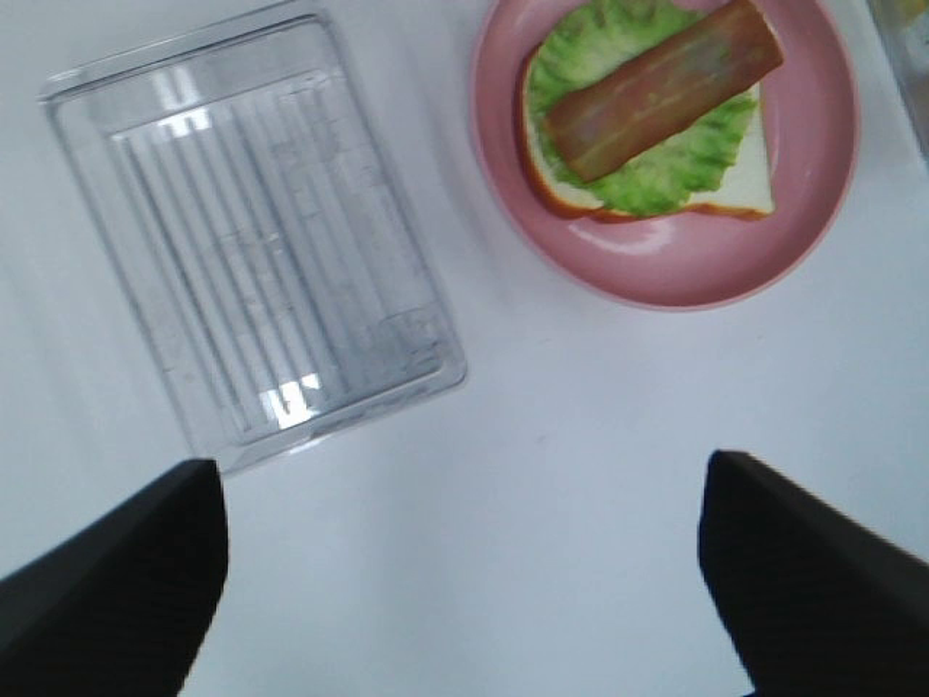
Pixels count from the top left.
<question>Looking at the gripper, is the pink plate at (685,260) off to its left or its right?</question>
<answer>Right</answer>
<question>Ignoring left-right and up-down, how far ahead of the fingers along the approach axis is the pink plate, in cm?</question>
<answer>Roughly 27.6cm</answer>
